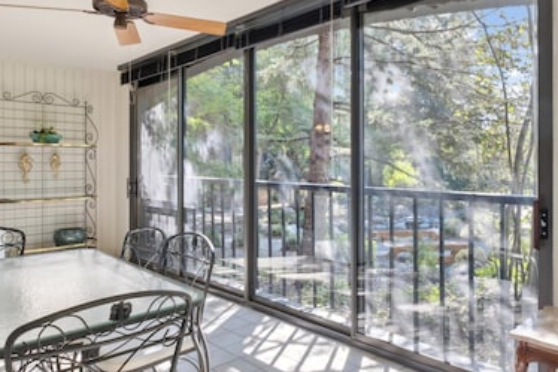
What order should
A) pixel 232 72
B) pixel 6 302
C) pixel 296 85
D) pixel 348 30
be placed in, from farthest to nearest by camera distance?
pixel 232 72, pixel 296 85, pixel 348 30, pixel 6 302

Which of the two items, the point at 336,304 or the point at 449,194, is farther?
the point at 336,304

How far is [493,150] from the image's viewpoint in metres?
2.33

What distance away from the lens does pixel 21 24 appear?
418 centimetres

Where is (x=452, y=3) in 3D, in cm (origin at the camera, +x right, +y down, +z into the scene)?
(100, -104, 244)

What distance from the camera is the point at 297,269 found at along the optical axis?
3797 millimetres

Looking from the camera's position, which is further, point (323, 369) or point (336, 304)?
point (336, 304)

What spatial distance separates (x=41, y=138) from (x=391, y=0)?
14.4 feet

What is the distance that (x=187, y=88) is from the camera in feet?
16.3

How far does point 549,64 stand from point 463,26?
0.57 meters

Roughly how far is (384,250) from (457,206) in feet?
2.10

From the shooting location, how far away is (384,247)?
3.00 metres

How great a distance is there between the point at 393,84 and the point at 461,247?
3.62ft

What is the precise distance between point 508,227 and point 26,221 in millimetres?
5375

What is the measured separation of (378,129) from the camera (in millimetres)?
2942

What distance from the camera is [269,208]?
4.02 metres

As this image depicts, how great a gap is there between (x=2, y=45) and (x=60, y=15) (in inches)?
57.9

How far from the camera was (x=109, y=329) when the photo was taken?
171 cm

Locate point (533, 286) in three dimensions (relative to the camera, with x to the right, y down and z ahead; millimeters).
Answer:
(1313, 517, 2193)

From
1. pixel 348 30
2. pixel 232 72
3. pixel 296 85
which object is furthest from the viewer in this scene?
pixel 232 72

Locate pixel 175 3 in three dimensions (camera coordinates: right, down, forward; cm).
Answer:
(-77, -140, 355)

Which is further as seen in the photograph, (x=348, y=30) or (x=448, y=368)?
(x=348, y=30)

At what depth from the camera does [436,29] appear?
2.55m
